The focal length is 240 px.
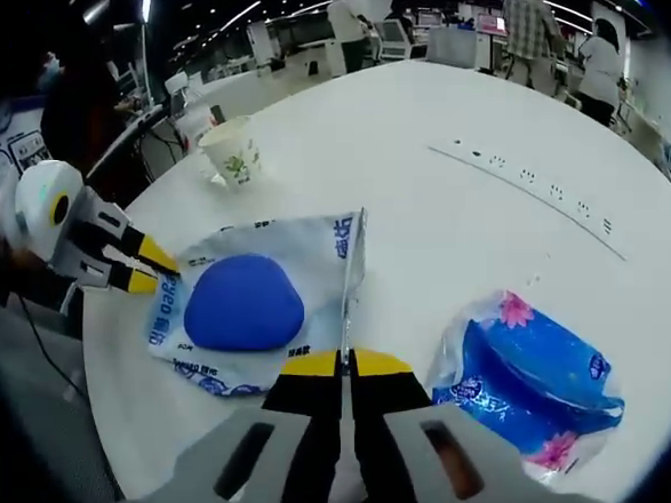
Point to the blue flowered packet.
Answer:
[535, 383]

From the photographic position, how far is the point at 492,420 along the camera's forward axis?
0.296 ft

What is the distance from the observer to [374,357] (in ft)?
0.322

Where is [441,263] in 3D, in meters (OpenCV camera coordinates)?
(0.081, 0.009, 0.171)

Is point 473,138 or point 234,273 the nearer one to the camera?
point 234,273

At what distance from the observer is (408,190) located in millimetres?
227

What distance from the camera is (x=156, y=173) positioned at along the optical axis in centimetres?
98.2

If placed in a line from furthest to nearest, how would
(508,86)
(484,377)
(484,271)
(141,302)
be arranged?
(508,86), (141,302), (484,271), (484,377)

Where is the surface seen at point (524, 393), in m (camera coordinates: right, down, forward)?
(0.100, 0.078, 0.082)

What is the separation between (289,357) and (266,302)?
0.132ft

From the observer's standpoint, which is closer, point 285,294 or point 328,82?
point 285,294

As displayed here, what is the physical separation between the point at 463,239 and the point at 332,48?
13.513ft

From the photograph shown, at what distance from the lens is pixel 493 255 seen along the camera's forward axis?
16.4 cm

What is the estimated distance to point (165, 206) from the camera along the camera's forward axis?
329 millimetres

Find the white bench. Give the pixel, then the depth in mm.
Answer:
(455, 217), 194 mm

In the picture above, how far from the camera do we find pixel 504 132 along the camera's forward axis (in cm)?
27.1

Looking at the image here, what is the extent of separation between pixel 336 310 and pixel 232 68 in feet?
19.334

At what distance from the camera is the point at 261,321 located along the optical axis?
0.152 meters

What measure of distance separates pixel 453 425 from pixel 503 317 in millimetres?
109
